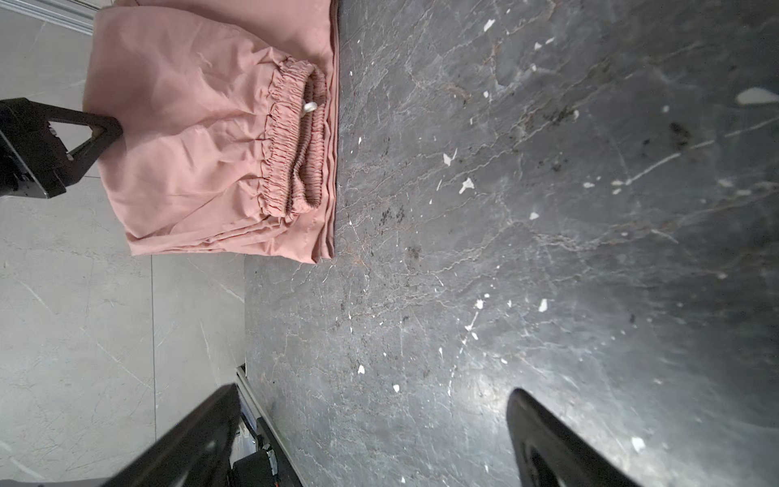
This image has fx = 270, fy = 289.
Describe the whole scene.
A folded garment with a gathered elastic waistband lies at the upper left of a dark grey, marble-patterned surface with pale veins and specks. A black gripper reaches in from the left edge beside it, and the dark, blurry fingers of the camera's own gripper show at the bottom. Light tiled flooring is visible on the left beyond the surface.
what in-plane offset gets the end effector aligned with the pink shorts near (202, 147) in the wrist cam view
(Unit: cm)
18.2 centimeters to the left, 4.1 centimeters up
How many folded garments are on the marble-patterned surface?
There is one folded garment.
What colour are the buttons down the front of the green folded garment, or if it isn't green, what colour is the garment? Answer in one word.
Pink
